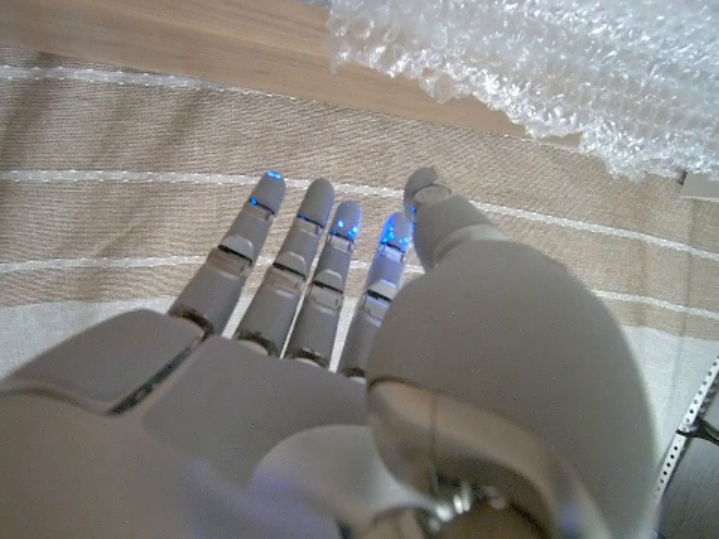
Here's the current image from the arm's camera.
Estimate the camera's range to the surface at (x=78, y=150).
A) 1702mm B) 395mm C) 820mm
B
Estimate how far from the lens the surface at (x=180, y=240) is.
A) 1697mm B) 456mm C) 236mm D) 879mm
B
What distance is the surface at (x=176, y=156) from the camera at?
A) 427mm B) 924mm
A
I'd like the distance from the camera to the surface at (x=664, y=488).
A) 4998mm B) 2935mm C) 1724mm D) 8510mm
C
